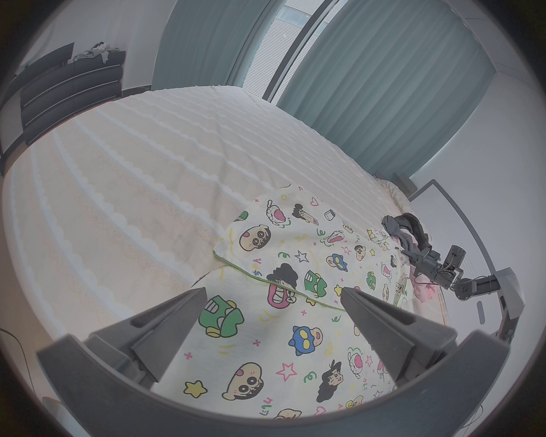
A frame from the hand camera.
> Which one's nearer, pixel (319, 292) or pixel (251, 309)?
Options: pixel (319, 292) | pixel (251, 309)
pixel (251, 309)
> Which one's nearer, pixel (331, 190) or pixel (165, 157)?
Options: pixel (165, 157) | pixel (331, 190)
pixel (165, 157)
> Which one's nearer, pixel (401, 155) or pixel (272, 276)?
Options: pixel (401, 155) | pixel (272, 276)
pixel (272, 276)
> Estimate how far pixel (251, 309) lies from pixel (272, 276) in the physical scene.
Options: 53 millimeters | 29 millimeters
53 millimeters
